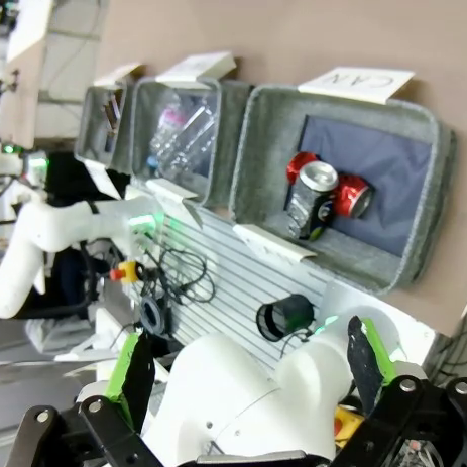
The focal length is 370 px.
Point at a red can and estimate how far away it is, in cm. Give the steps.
Position in the image: (351, 197)
Edge pixels: (344, 216), (359, 176)
Apparent size = √((359 − 344)² + (216 − 176)²) = 43 px
Real size ≈ 6.0 cm
Depth = focal length × real size / apparent size = 370 × 6.0 / 43 = 51.6 cm
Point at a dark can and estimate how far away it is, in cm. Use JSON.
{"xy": [313, 205], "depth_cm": 48.6}
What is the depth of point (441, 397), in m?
0.090
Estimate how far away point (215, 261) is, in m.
0.978
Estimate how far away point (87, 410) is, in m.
0.092
